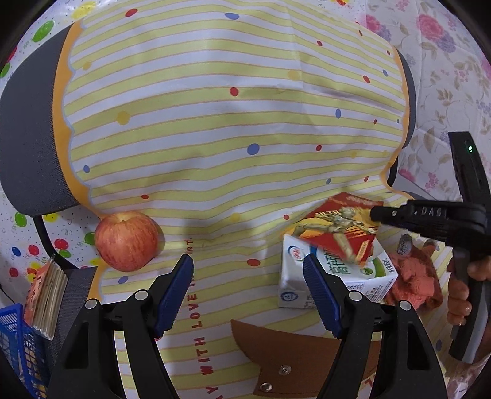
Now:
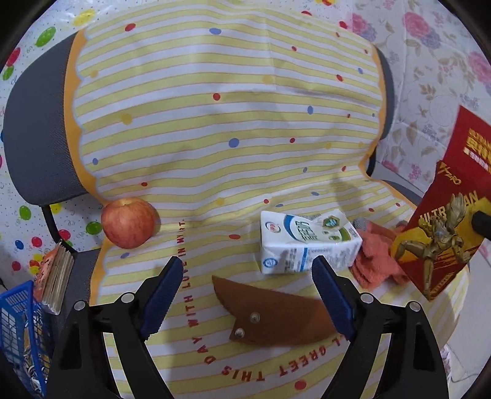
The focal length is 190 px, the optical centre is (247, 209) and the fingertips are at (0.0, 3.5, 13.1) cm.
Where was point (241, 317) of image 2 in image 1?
[267, 367]
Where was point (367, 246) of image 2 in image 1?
[405, 269]
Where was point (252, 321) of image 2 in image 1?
[281, 373]
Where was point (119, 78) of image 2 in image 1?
[115, 68]
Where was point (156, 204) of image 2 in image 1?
[160, 219]
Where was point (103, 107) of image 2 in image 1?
[96, 104]
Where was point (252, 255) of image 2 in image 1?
[274, 287]
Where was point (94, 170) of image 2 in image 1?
[85, 179]
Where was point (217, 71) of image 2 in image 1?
[235, 61]
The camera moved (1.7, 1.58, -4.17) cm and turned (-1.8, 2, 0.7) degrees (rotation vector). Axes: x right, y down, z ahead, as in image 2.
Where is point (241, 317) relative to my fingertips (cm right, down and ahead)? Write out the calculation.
In image 1: (267, 367)
Lens distortion: too large to triangulate
Estimated depth ~ 13.8 cm
Right of the camera ~ -0.5 cm
Down from the camera ~ 8.9 cm
Offset = (right, down, depth) - fingertips = (-0.5, 8.9, 13.8) - (0.0, 3.5, 13.1) = (-0.5, 5.4, 0.7) cm
Is that point where the fingertips would close? no
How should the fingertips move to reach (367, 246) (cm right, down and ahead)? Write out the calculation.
In image 1: (405, 269)
Lens distortion: too large to triangulate
Estimated depth ~ 17.1 cm
Right of the camera ~ 12.9 cm
Down from the camera ~ 4.0 cm
Offset = (right, down, depth) - fingertips = (12.9, 4.0, 17.1) - (0.0, 3.5, 13.1) = (12.9, 0.5, 4.0) cm
Is that point where the fingertips would close? no
